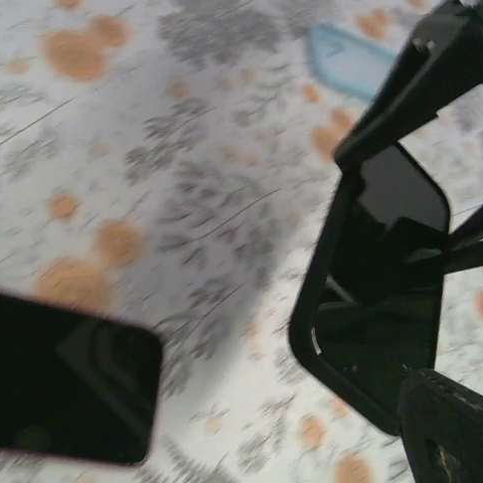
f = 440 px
<question>Looking at the phone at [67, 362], would the light blue case at [352, 62] have to come closer to the camera or go farther from it to end up there?</question>
<answer>closer</answer>
<question>Toward which side of the frame must the light blue case at [352, 62] be moved to get to the phone? Say left or right.</question>
<answer>left</answer>
<question>To move away from the light blue case at [352, 62], should the gripper go up or down in the image?</question>
<answer>down</answer>
<question>To land on the phone, should the light blue case at [352, 62] move up or down on screen?</question>
<answer>down</answer>
